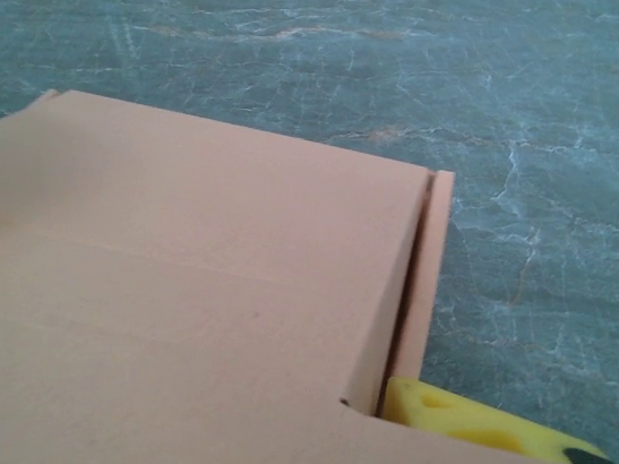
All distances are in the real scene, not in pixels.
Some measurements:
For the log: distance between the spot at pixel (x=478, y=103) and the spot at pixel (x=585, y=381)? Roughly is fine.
15 centimeters.
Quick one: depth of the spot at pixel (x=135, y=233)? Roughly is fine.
13 centimeters.
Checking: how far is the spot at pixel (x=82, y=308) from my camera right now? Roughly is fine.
10 centimeters.
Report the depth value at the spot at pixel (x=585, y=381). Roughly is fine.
14 centimeters.
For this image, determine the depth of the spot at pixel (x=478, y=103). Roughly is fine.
23 centimeters.
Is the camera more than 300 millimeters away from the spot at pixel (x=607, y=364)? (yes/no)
No.
